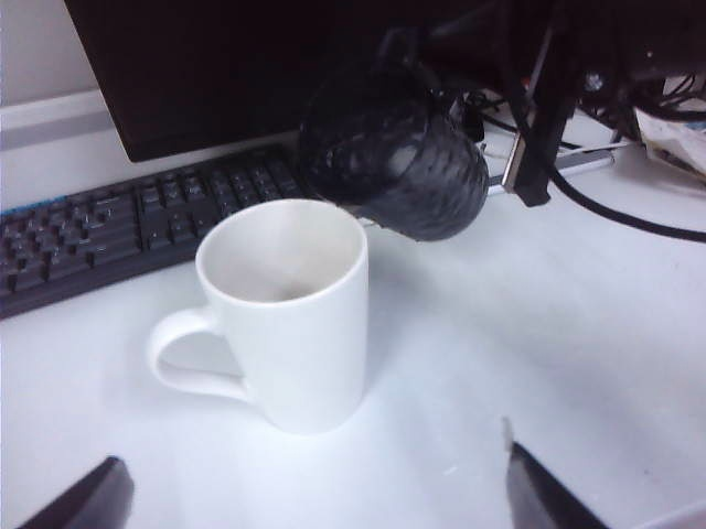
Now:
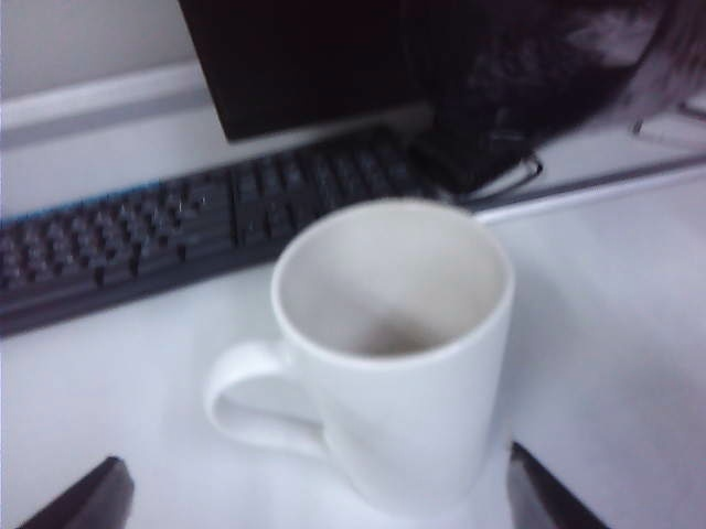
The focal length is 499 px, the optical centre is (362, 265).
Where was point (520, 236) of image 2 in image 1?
[387, 235]
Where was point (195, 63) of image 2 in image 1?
[98, 91]
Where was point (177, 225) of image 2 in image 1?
[84, 235]
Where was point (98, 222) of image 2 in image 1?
[6, 234]
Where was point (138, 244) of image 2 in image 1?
[48, 253]
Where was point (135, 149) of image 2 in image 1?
[40, 167]
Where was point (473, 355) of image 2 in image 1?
[317, 305]
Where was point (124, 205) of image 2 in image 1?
[31, 219]
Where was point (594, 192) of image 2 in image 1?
hidden
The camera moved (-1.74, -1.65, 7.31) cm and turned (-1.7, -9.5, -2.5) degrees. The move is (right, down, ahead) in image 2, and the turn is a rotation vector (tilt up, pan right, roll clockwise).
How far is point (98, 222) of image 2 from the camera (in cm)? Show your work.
In image 1: (6, 234)
Lens distortion: small
With the camera's turn undone = (6, 234) rotated by (1.7, 9.5, 2.5) degrees = (120, 210)
Disparity in x = 120 - 98 = 22 px
Pixels from centre = 120 - 362 = -242 px
Depth = (focal length * move right - pixels from centre * move ahead) / disparity = (499 * (-1.74) - (-242) * 7.31) / 22 = (-868.26 - (-1769.02)) / 22 = 900.76 / 22 = 40.9 cm
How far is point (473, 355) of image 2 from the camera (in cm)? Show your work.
In image 1: (317, 305)
Lens distortion: small
With the camera's turn undone = (317, 305) rotated by (1.7, 9.5, 2.5) degrees = (399, 290)
Disparity in x = 399 - 473 = -74 px
Pixels from centre = 399 - 362 = 37 px
Depth = (focal length * move right - pixels from centre * move ahead) / disparity = (499 * (-1.74) - 37 * 7.31) / (-74) = (-868.26 - 270.47) / (-74) = -1138.73 / (-74) = 15.4 cm
